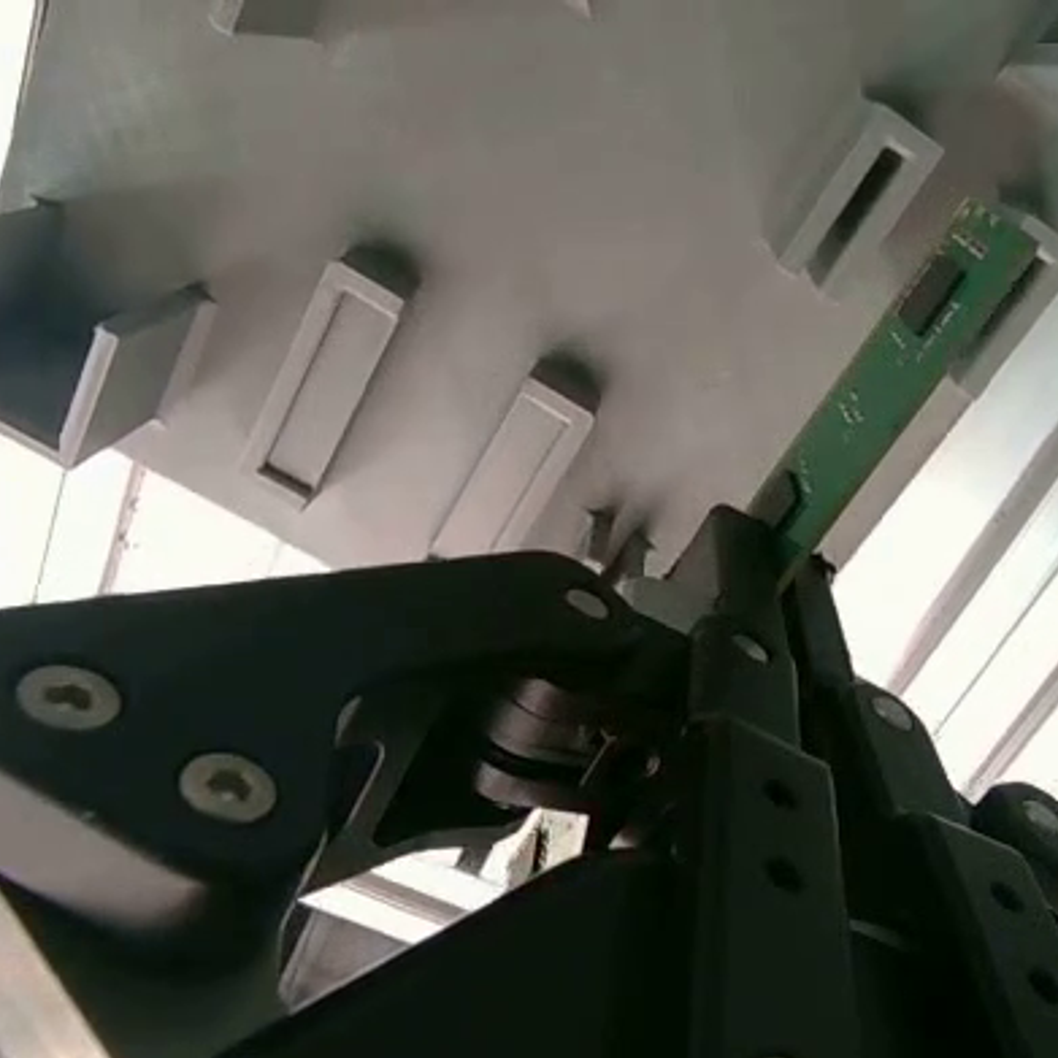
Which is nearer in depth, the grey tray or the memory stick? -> I'd say the memory stick.
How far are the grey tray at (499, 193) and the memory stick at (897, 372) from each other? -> 0.114 m or so.
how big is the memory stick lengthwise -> Probably 0.055 m.
